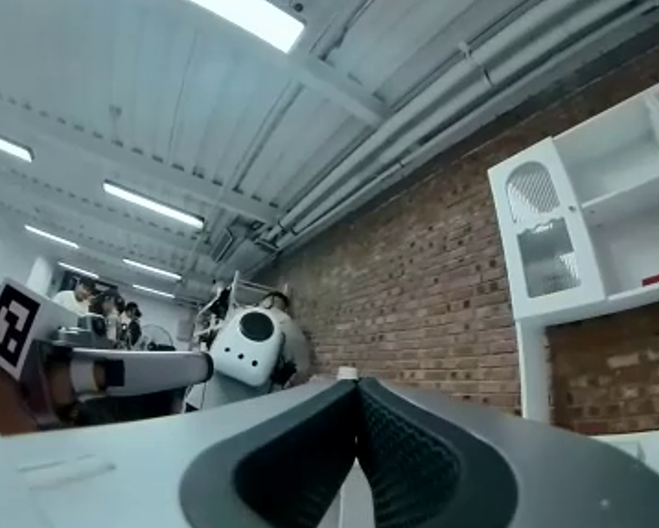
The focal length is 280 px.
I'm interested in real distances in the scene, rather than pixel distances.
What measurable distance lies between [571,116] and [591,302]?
106.7 centimetres

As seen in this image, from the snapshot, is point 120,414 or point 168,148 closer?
point 120,414

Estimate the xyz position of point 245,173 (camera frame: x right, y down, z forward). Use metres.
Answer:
(-0.913, -0.960, 2.879)

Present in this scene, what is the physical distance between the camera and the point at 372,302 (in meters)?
2.024

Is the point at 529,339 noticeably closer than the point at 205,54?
Yes

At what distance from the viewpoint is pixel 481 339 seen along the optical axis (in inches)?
47.85

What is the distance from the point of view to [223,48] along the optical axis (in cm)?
158.2

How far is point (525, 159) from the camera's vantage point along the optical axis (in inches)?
35.77

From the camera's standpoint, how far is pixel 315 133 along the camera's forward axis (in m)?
2.260

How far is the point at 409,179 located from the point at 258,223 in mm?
2309

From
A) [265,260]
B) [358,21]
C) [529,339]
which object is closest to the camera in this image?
[529,339]

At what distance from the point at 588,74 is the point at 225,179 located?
3288mm

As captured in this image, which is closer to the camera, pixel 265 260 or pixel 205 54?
pixel 205 54

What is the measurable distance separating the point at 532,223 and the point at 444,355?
2.754 feet

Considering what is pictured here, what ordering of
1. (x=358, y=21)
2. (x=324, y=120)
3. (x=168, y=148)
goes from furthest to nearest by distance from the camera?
(x=168, y=148), (x=324, y=120), (x=358, y=21)

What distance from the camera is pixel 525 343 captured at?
2.635 feet

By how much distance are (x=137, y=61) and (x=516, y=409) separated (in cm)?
323.8

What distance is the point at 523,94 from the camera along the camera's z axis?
1.260 meters

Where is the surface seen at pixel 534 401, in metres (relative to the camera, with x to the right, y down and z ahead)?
(0.678, 0.481, 0.747)

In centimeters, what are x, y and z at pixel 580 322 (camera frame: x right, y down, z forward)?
(97.1, 24.9, 83.3)

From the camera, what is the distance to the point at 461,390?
1223 millimetres

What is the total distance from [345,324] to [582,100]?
2.186 meters

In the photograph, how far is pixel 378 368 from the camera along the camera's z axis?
176.8 cm
